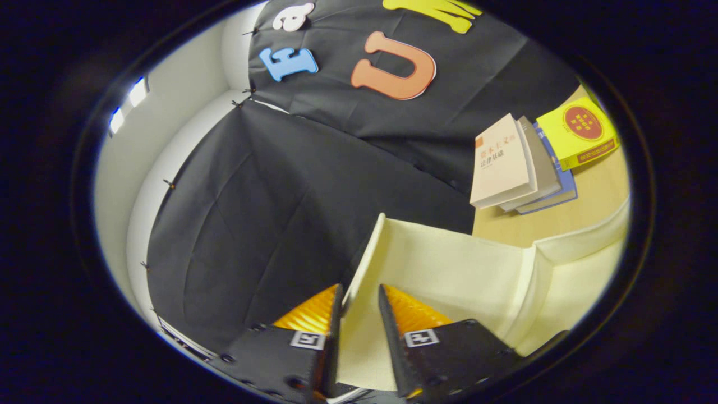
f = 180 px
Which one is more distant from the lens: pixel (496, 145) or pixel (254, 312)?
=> It would be pixel (254, 312).
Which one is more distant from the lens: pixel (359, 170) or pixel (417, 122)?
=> It would be pixel (359, 170).
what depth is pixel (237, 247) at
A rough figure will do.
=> Estimated at 66 cm.
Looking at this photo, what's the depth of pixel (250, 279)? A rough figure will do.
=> 64 cm from the camera.
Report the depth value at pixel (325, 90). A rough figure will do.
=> Pixel (325, 90) sits about 71 cm away.
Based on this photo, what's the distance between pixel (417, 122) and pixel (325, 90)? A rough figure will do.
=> Roughly 49 cm in a straight line.
